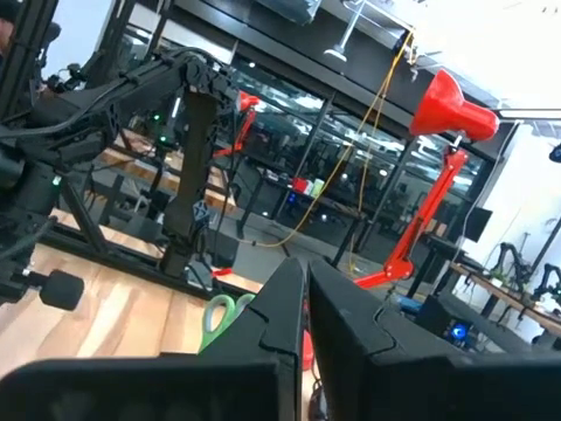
the surface at (531,216) camera depth ... 4.10m
the surface at (544,332) z distance from camera ... 3.12m
depth reading for the surface at (359,209) ... 4.56m
the surface at (253,315) or the surface at (401,168) farther away ... The surface at (401,168)
camera-to-surface at (542,34) distance ... 3.10m
estimated depth of the surface at (239,332) ... 0.06m
the surface at (401,168) distance from the surface at (253,315) ... 4.71m
